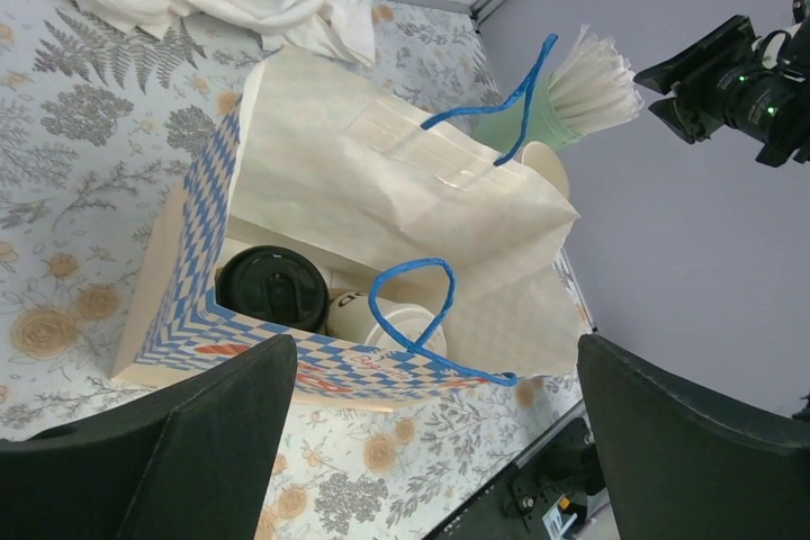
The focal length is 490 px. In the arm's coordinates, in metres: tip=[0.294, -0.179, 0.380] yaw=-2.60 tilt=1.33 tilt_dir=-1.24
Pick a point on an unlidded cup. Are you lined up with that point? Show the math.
Unlidded cup: pixel (352, 323)
Where the gripper would land if it went straight down: (163, 418)
Gap right in the image ~ 0.122 m
Gap up in the image ~ 0.086 m
Image right, in the arm's axes = (cos(yaw), sin(yaw)) = (cos(-2.60), sin(-2.60)) = (-0.857, -0.516)
Image up, in the arm's axes = (-sin(yaw), cos(yaw)) = (0.516, -0.857)
Move = gap right * image right + gap up * image up = 0.122 * (-0.857, -0.516) + 0.086 * (0.516, -0.857) = (-0.060, -0.137) m
Goal = tip + move = (0.294, -0.179) + (-0.060, -0.137) = (0.234, -0.316) m
Length of the move = sqrt((-0.060)**2 + (-0.137)**2) = 0.150 m
Lined up (within 0.02 m)? 0.150 >= 0.02, so no
